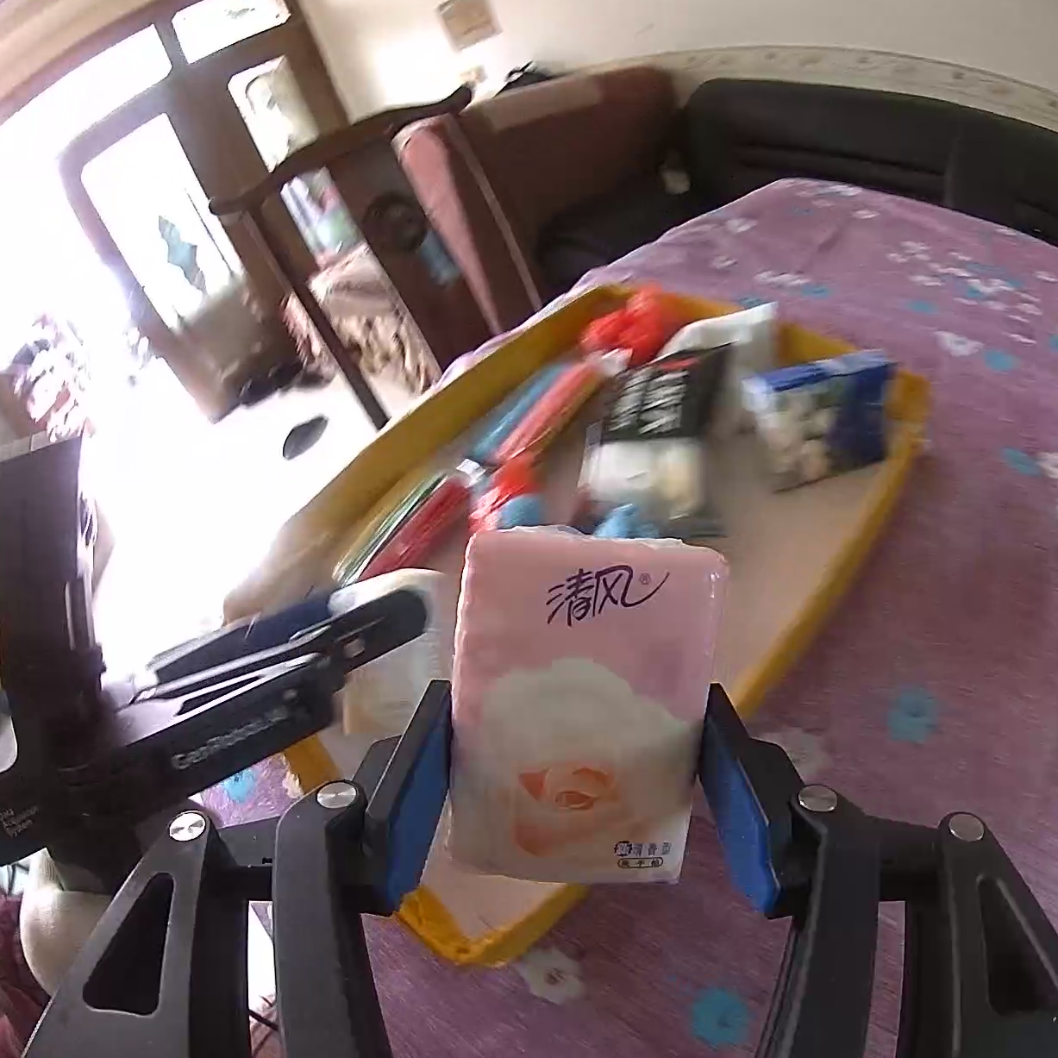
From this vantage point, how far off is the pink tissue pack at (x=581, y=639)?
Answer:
It's roughly 10.2 centimeters from the lens.
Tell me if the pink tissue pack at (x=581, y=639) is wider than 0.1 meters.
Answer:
no
